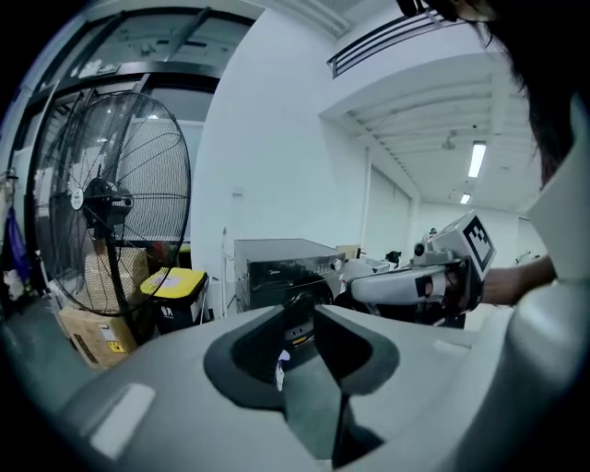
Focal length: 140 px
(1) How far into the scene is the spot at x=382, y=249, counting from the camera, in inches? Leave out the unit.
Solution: 126.9
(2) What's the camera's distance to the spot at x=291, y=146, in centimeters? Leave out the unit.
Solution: 128.1
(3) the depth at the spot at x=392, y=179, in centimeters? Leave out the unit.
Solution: 292.6
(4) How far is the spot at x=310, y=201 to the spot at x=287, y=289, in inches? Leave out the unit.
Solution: 44.9
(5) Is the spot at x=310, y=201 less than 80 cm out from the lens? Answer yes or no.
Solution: no
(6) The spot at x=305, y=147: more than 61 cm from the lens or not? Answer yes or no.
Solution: yes
